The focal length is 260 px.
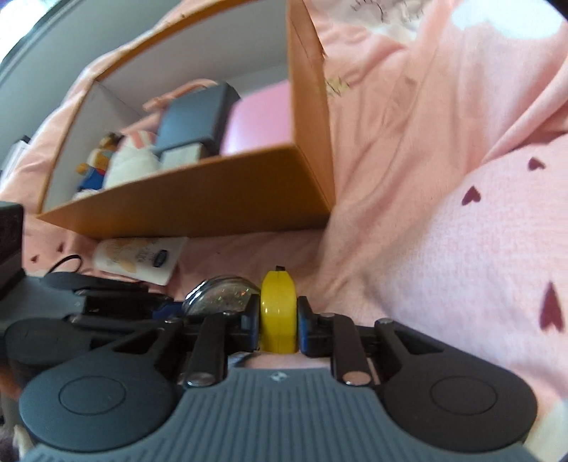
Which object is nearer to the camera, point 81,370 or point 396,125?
point 81,370

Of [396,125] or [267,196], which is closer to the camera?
[267,196]

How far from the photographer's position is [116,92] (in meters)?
0.29

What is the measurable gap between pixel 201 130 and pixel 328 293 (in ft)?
0.55

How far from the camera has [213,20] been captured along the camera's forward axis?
0.675 feet

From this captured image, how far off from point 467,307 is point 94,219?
0.27 meters

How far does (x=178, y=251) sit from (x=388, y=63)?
292 millimetres

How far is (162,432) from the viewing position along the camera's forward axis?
37 millimetres

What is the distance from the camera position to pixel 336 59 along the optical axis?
25.0 cm

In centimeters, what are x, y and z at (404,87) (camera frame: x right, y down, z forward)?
(10.8, -13.1, 18.5)

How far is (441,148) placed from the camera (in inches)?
5.65

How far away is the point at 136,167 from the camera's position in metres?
0.23

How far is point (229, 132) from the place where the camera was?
204 mm

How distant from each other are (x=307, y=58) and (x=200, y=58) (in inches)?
6.90

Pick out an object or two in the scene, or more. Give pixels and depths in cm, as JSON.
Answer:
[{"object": "yellow tape measure", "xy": [278, 309], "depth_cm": 11.5}]

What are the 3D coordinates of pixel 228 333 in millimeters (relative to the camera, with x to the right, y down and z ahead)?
(-18, 33, 88)

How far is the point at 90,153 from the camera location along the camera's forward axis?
270mm

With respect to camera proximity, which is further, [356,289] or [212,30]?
[212,30]
